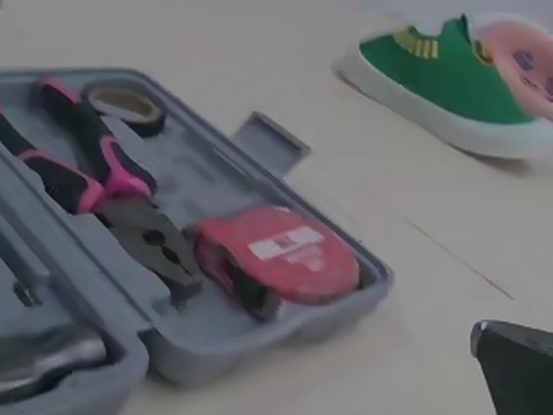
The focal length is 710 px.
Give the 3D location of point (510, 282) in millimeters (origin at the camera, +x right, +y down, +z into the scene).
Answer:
(116, 39, 368)

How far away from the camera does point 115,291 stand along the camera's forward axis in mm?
220

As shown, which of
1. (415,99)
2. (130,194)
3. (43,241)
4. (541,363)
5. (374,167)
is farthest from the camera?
(415,99)

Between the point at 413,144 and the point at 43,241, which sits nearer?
the point at 43,241

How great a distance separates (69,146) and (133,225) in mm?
66

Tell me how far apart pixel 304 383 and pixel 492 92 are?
1.130ft

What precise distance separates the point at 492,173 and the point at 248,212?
0.836 ft

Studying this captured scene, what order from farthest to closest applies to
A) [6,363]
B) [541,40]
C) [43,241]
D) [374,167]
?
[541,40] → [374,167] → [43,241] → [6,363]

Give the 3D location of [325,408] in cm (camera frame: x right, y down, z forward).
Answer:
(1.7, 7.0, 24.3)

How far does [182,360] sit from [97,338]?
29 millimetres

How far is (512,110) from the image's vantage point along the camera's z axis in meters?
0.53

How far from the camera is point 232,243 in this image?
27.0cm

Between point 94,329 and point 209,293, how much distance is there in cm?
6.3

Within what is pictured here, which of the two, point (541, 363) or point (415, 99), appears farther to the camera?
point (415, 99)

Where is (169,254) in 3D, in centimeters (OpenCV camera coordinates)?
(-4.0, 1.7, 25.8)

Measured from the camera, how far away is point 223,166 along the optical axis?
331 mm

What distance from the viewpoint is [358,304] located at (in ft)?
0.89

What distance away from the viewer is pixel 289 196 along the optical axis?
0.32 m

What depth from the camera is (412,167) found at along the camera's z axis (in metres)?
0.46

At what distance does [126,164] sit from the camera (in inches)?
11.51

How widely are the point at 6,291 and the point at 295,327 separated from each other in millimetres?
96

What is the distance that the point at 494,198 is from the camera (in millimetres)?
459
